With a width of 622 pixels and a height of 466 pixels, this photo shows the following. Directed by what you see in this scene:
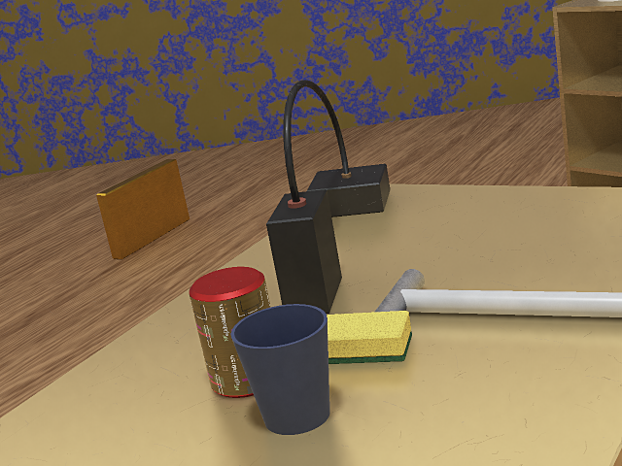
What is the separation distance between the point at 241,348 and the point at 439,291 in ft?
0.92

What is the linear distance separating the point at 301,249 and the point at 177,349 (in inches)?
6.92

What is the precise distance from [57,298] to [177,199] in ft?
2.09

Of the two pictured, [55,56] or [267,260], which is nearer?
[267,260]

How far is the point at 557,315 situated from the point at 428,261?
0.23 m

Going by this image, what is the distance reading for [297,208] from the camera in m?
1.07

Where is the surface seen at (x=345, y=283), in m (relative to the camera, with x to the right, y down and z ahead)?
(0.041, 0.061, 1.145)

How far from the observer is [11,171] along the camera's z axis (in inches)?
180.94

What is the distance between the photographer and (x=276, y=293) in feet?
3.78

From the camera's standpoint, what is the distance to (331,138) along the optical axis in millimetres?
4254

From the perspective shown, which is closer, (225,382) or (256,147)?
(225,382)

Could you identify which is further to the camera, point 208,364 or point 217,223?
point 217,223

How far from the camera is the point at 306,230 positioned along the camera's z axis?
3.412ft

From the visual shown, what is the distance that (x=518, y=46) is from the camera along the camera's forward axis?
4183 millimetres

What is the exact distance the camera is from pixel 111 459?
2.824ft

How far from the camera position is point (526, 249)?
1151 mm

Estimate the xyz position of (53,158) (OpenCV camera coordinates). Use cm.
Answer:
(-122.0, -35.3, 455.4)
